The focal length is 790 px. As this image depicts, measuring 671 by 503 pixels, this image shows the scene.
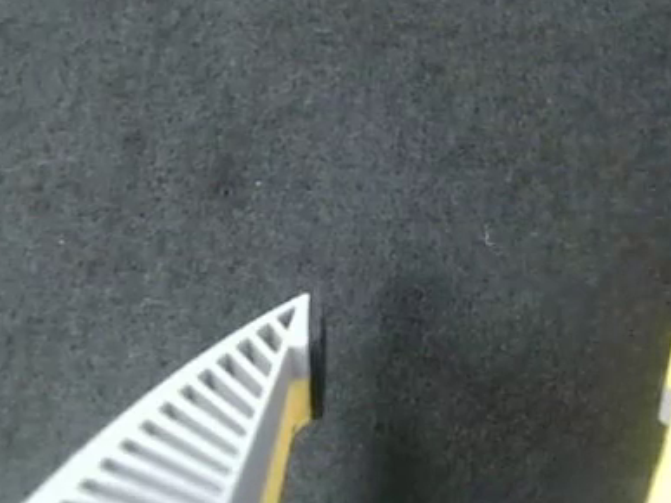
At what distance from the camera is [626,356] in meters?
0.150

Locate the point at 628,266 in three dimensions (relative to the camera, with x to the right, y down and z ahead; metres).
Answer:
(0.057, 0.003, 0.153)

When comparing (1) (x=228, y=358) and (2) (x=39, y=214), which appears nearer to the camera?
(1) (x=228, y=358)

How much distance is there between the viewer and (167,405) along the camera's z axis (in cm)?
10.5

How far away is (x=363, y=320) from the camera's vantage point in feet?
0.502

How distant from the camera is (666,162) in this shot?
156 mm

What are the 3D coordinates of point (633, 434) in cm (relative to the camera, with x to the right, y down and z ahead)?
(5.5, 3.4, 14.7)

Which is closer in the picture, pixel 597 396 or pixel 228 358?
pixel 228 358

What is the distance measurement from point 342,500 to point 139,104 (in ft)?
0.287

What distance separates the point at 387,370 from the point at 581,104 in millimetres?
67

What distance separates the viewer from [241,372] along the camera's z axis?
0.113 metres

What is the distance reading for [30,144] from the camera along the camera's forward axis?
162 mm

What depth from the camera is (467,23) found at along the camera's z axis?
16.3 centimetres

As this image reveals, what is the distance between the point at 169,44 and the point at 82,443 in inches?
3.19

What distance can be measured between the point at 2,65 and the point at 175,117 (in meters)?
0.039

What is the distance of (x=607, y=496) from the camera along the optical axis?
14.6cm

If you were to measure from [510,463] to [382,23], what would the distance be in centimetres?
9.1

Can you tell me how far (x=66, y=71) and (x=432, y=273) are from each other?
3.41 inches

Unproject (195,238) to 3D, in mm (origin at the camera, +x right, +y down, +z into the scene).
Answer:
(-28, -3, 157)

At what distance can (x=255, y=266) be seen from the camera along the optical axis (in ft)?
0.511
